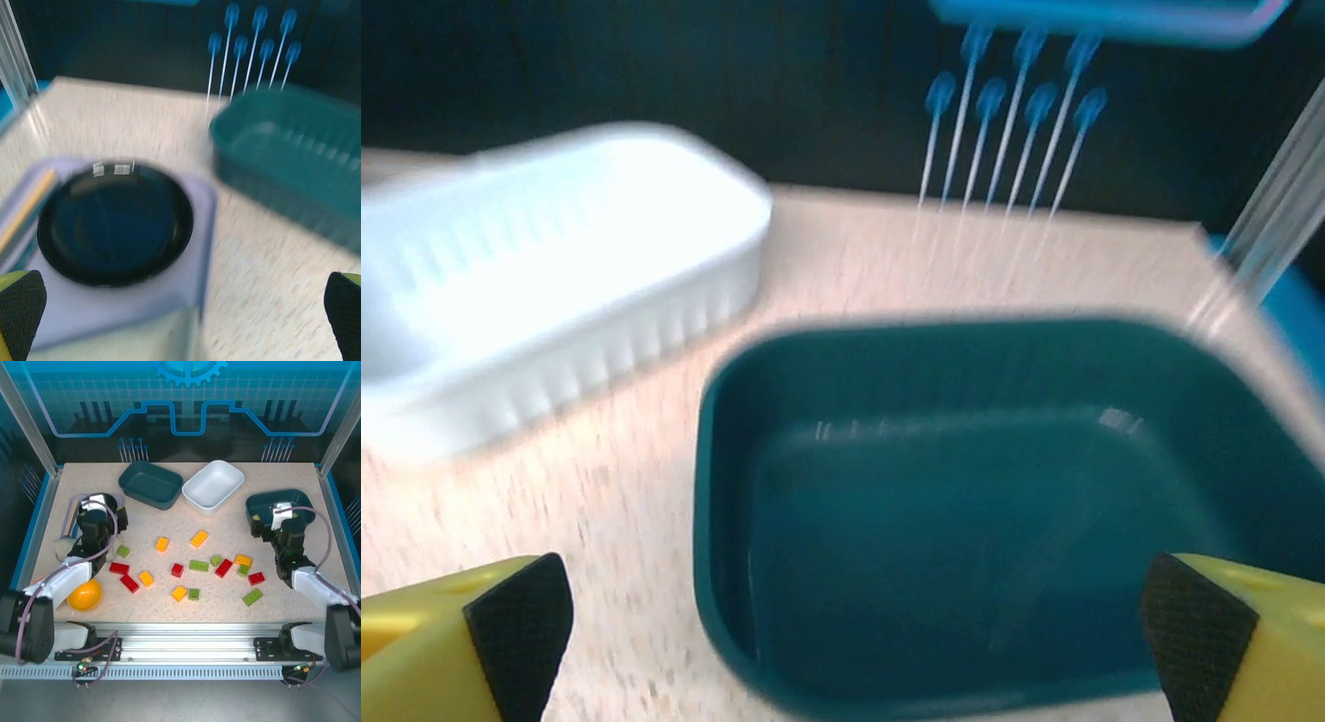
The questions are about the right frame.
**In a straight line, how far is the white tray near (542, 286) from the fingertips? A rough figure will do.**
About 14 inches

